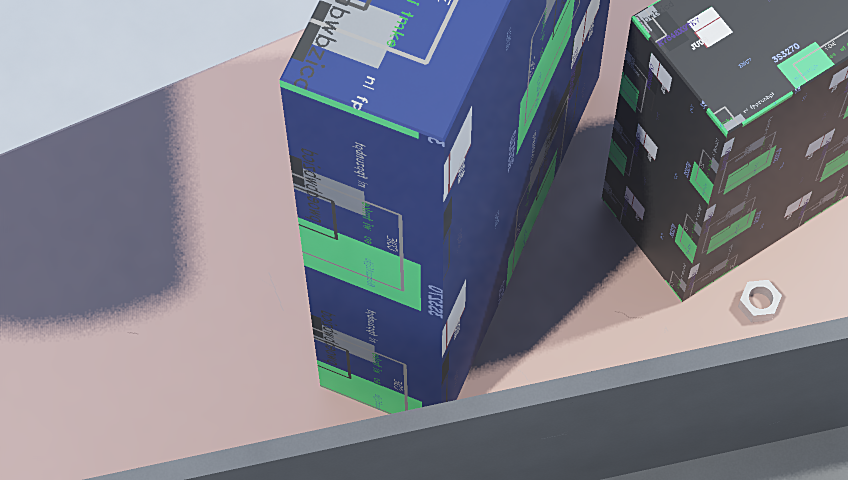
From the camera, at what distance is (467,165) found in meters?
0.773

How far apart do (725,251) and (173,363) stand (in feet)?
0.804

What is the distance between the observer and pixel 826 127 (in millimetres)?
915

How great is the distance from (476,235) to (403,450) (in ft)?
0.290

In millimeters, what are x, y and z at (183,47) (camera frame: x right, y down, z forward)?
(-222, -178, 2091)

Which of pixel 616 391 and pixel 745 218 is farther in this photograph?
pixel 745 218

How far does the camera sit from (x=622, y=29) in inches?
41.55

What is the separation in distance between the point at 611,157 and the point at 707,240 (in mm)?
61

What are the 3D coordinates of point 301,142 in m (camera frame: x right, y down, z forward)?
(-0.041, -0.033, 0.758)

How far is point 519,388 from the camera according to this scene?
0.857m

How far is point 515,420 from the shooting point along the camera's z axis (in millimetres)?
866

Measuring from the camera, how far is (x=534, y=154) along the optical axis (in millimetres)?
928

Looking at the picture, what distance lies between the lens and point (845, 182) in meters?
0.999

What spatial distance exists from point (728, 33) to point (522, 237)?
16.8cm

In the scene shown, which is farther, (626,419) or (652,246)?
(652,246)

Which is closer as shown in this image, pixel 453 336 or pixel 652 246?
pixel 453 336

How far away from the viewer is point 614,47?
3.450 feet
